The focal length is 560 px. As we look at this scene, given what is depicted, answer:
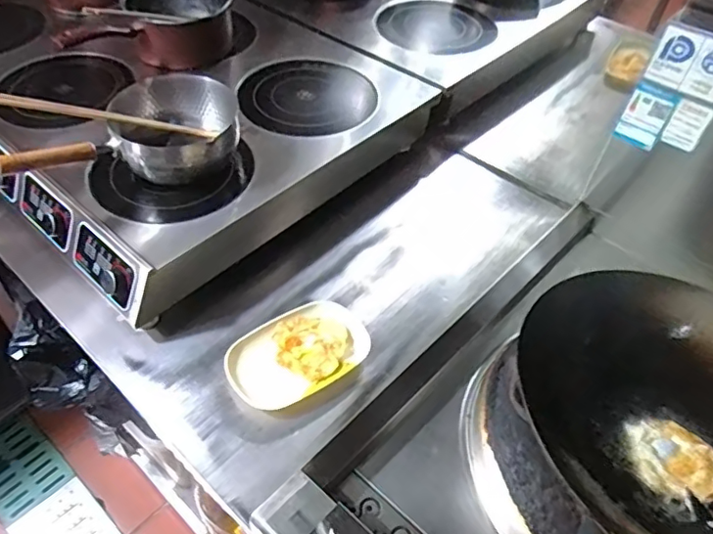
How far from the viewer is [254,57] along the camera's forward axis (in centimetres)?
127.8

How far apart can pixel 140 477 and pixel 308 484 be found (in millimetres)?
950

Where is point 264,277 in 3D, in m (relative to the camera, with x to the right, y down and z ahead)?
(-0.174, 0.020, 1.028)

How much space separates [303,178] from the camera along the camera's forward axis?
98.2 cm

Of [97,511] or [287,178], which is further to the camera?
[97,511]

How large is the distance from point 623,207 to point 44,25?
137.6cm

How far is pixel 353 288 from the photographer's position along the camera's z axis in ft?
3.19

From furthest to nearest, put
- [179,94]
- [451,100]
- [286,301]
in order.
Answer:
[451,100], [179,94], [286,301]

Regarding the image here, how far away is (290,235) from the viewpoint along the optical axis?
1.03m

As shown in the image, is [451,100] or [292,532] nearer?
[292,532]

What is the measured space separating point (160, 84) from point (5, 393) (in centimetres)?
99.2

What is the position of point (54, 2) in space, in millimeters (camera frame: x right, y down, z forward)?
(-756, -658, 1369)

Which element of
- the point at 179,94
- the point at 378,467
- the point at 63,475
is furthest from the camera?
the point at 63,475

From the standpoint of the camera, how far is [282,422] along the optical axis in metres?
0.78

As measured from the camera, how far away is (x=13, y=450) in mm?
1405

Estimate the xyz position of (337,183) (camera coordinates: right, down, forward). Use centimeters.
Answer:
(-4.1, -15.6, 106.6)

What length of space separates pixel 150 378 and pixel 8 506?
923mm

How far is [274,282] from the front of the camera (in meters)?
1.05

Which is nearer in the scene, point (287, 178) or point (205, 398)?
point (205, 398)

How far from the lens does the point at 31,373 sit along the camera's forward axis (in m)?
1.07

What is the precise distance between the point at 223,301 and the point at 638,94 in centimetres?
71.2

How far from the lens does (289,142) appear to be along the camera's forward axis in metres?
1.08

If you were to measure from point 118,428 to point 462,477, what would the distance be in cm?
73.9
